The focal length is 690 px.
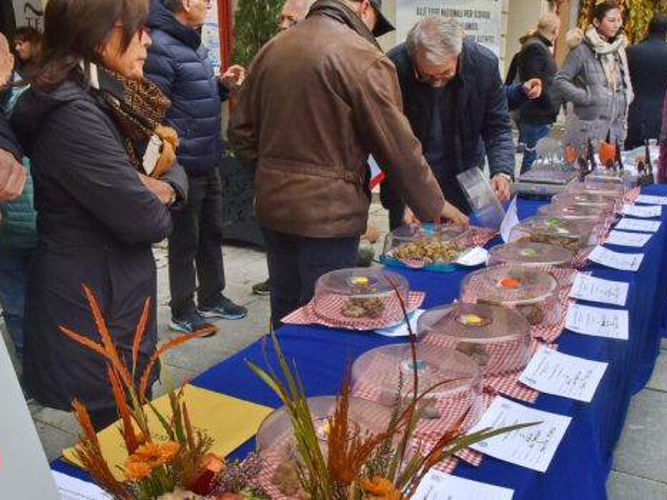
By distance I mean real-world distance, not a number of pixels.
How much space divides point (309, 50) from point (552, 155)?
84.3 inches

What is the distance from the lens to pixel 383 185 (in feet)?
11.3

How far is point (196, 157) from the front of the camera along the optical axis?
347 centimetres

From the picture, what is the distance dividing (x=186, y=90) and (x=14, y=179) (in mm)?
1848

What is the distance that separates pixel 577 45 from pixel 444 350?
4.22 meters

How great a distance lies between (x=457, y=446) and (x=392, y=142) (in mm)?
1492

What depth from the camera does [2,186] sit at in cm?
156

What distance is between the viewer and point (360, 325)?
5.85 ft

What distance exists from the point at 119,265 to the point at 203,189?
72.2 inches

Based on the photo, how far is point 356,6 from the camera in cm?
231

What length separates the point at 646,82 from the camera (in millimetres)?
5368

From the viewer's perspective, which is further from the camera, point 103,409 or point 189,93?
point 189,93

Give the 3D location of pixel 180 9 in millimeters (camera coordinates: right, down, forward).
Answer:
(-708, -1118, 3261)

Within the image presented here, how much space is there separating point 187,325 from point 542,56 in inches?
155

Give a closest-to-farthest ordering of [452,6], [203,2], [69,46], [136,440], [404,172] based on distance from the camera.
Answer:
[136,440], [69,46], [404,172], [203,2], [452,6]

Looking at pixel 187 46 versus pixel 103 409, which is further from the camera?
pixel 187 46

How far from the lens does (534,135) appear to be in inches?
243

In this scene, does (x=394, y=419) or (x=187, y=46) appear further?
(x=187, y=46)

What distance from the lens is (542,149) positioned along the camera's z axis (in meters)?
3.97

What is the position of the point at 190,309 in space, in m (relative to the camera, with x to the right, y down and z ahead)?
(-0.77, 0.32, 3.78)

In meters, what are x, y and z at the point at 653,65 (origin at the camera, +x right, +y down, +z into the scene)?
(2.49, -1.44, 5.27)

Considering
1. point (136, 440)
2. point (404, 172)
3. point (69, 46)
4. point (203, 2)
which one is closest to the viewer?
point (136, 440)

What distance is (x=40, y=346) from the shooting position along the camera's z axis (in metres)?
1.83
